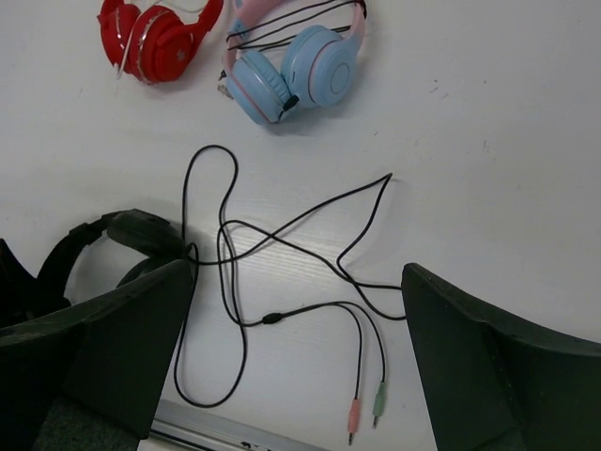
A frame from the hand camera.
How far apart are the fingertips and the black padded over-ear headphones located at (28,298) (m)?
0.397 m

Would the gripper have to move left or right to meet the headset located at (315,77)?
right

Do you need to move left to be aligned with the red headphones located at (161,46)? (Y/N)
Y

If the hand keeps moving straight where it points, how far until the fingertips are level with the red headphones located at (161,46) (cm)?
36.0 cm

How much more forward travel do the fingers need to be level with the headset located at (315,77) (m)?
0.276 m

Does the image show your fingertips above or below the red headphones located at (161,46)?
below

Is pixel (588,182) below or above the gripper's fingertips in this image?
above

